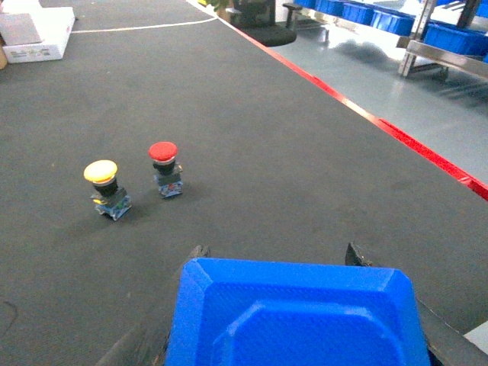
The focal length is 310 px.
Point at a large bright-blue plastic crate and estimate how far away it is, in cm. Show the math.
Location: (245, 313)
Edges: (174, 312), (416, 312)
Size in the image = 416 − 174 = 242 px
Actual size ≈ 4.9 cm
Distance = focal length × actual size / size in the image = 310 × 4.9 / 242 = 6.3 cm
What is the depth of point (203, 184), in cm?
48.9
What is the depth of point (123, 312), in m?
0.327
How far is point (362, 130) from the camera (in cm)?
64.5
